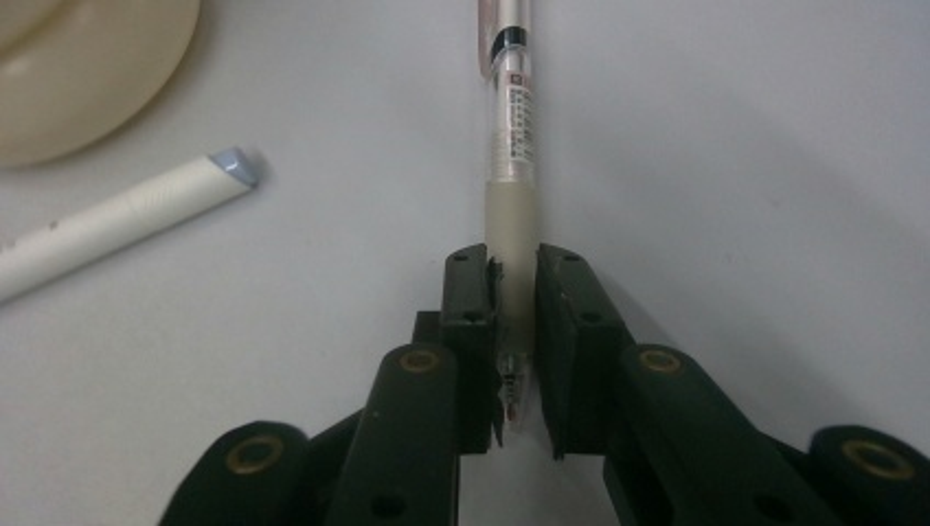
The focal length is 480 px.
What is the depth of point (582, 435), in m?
0.074
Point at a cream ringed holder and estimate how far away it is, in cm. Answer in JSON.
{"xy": [77, 66], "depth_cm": 11.3}
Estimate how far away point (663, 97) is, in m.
0.125
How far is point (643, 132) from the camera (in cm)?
12.2
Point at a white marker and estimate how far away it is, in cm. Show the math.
Location: (110, 224)
Opposite edges: (113, 197), (134, 243)
Size in the image = sqrt((134 - 113)**2 + (243 - 197)**2) = 51 px
Actual size ~ 1.2 cm
Distance from the camera = focal length * actual size / size in the image = 480 * 1.2 / 51 = 11.3 cm
